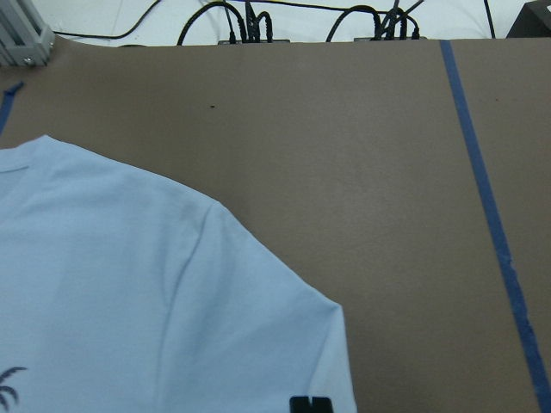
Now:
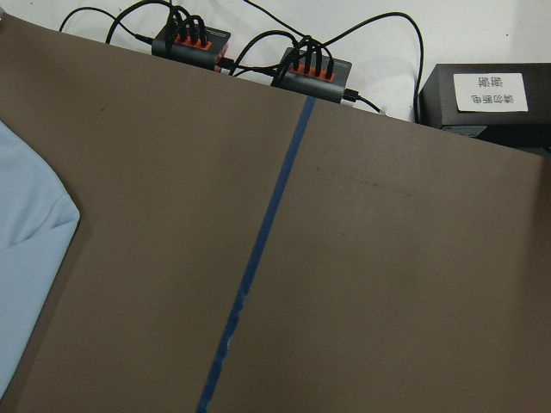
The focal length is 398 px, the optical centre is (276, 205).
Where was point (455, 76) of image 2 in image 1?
[548, 7]
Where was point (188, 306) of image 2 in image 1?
[443, 296]
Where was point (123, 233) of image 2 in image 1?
[306, 232]
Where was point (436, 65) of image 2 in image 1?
[525, 5]
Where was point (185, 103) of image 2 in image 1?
[309, 77]
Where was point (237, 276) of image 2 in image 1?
[482, 238]
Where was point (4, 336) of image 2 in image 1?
out of view
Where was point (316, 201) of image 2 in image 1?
[517, 131]
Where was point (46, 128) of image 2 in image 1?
[147, 143]
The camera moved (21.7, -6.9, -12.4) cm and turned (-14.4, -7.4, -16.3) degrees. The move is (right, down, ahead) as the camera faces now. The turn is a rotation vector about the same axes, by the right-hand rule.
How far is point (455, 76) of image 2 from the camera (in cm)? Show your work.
In image 1: (548, 7)
Lens distortion: small
Without the rotation = (548, 7) rotated by (14.4, 7.4, 16.3) degrees = (764, -48)
Shift in x = 764 - 455 = 309 px
Pixels from centre = 764 - 276 = 488 px
Depth = (focal length × move right - pixels from centre × move ahead) / shift = (398 × 21.7 - 488 × (-12.4)) / 309 = (8636.6 - (-6051.2)) / 309 = 14687.8 / 309 = 47.5 cm
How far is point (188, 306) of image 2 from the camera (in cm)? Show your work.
In image 1: (443, 296)
Lens distortion: small
Without the rotation = (443, 296) rotated by (14.4, 7.4, 16.3) degrees = (479, 249)
Shift in x = 479 - 188 = 291 px
Pixels from centre = 479 - 276 = 203 px
Depth = (focal length × move right - pixels from centre × move ahead) / shift = (398 × 21.7 - 203 × (-12.4)) / 291 = (8636.6 - (-2517.2)) / 291 = 11153.8 / 291 = 38.3 cm
